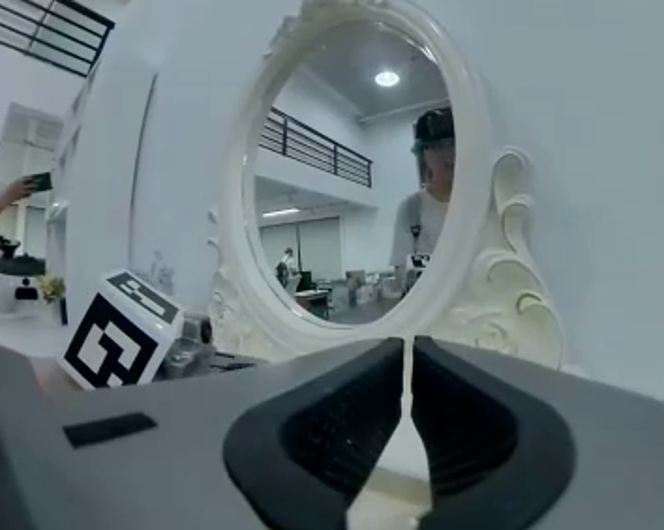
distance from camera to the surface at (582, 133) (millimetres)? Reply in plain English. Seen from the camera, the surface at (582, 133) lies at a depth of 244mm.
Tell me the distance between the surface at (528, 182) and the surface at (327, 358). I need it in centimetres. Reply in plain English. From the surface at (528, 182) to the surface at (327, 358) it is 32.7cm.
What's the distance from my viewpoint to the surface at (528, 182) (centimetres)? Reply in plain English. The camera sees the surface at (528, 182) at a depth of 27.9cm.
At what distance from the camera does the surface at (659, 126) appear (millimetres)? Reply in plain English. Measured from the camera, the surface at (659, 126) is 179mm away.
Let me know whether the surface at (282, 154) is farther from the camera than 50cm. Yes
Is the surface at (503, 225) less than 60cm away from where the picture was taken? Yes
